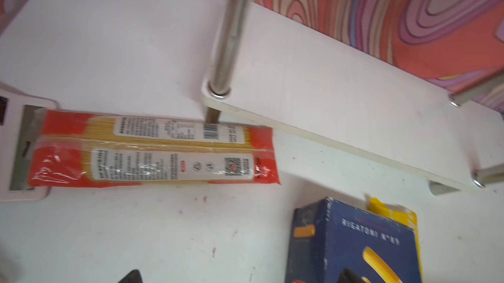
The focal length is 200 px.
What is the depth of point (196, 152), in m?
0.250
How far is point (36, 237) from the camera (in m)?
0.206
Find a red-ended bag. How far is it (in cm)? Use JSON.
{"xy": [153, 150], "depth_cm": 23.6}
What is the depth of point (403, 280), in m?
0.233
